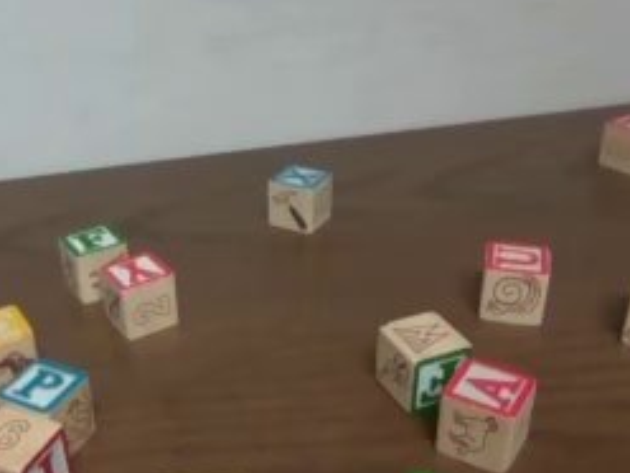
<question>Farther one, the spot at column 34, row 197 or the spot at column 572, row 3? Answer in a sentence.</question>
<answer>That would be the spot at column 572, row 3.</answer>
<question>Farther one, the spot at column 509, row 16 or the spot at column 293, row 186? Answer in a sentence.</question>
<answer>That would be the spot at column 509, row 16.</answer>
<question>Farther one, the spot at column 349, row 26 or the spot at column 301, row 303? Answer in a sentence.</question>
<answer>That would be the spot at column 349, row 26.</answer>
